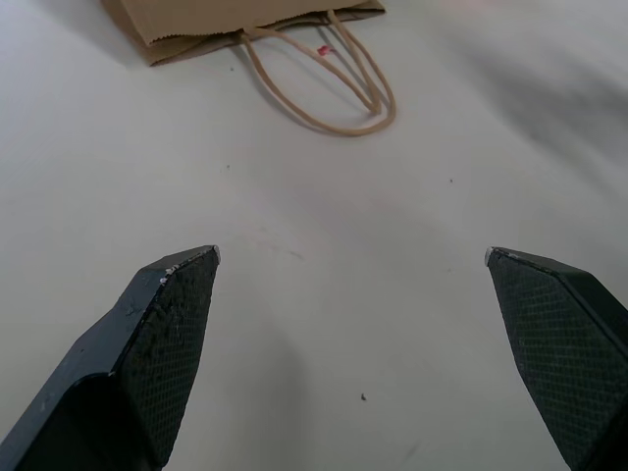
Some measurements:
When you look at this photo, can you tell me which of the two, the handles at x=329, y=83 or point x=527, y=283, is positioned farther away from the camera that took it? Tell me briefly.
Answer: That would be the handles at x=329, y=83.
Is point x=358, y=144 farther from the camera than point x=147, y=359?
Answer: yes
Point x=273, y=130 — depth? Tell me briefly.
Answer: Approximately 20.6 centimetres.
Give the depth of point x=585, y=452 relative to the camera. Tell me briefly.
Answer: Its depth is about 6.4 centimetres.
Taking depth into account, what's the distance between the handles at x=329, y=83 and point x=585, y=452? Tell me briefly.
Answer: Around 22.2 centimetres.
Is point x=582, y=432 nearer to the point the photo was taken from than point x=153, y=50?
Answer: yes
